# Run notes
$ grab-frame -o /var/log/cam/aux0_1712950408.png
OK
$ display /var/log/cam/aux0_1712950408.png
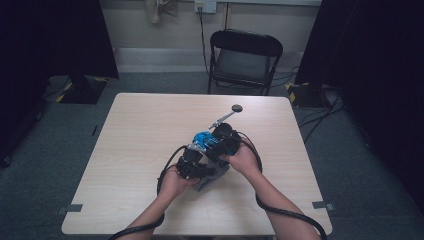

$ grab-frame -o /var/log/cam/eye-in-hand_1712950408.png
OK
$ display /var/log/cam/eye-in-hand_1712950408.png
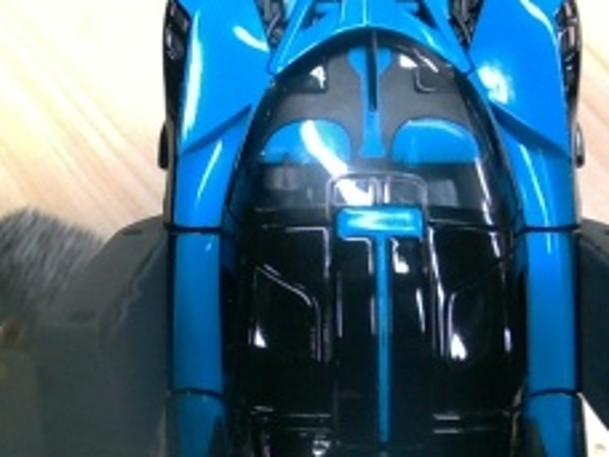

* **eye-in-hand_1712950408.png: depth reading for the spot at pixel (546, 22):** 8.0 centimetres
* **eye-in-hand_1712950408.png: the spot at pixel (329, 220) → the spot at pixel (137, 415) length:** 3.4 centimetres
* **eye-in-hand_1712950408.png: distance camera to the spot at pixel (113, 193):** 19.6 centimetres
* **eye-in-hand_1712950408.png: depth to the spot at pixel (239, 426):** 8.0 centimetres
